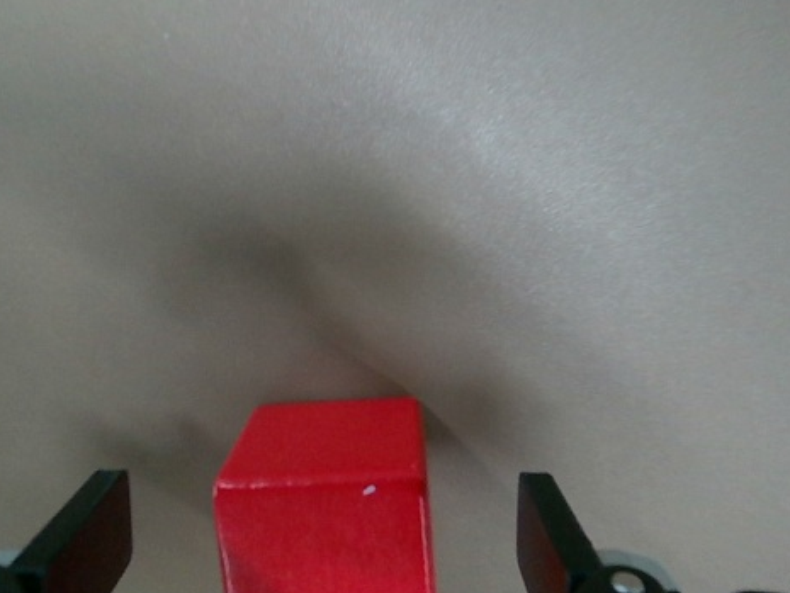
> What's the camera's distance to the red block at (321, 503)? Tell me briefly.
Estimated at 0.149 m.
